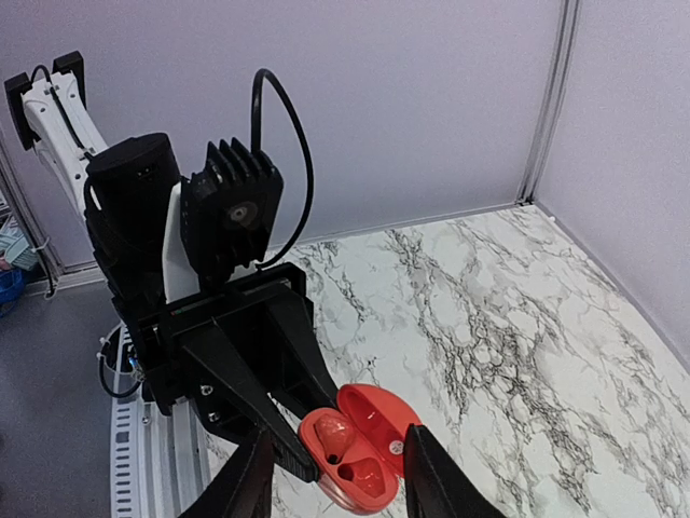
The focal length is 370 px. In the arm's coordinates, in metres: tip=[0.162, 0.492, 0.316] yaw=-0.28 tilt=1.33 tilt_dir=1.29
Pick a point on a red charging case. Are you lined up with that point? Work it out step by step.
Red charging case: pixel (362, 434)
Spot straight below the gripper: (339, 482)
Error right in the image ≈ 0.009 m
Error up in the image ≈ 0.021 m
Image right, in the arm's axes = (cos(yaw), sin(yaw)) = (cos(-0.28), sin(-0.28)) = (0.961, -0.276)
Image up, in the arm's axes = (-sin(yaw), cos(yaw)) = (0.276, 0.961)
Move = error right × image right + error up × image up = 0.009 × (0.961, -0.276) + 0.021 × (0.276, 0.961) = (0.014, 0.018) m
New position = tip + move = (0.162, 0.492) + (0.014, 0.018) = (0.176, 0.510) m
Length of the move = √(0.014² + 0.018²) = 0.023 m
Lined up (within 0.02 m)? 0.023 ≥ 0.02, so no
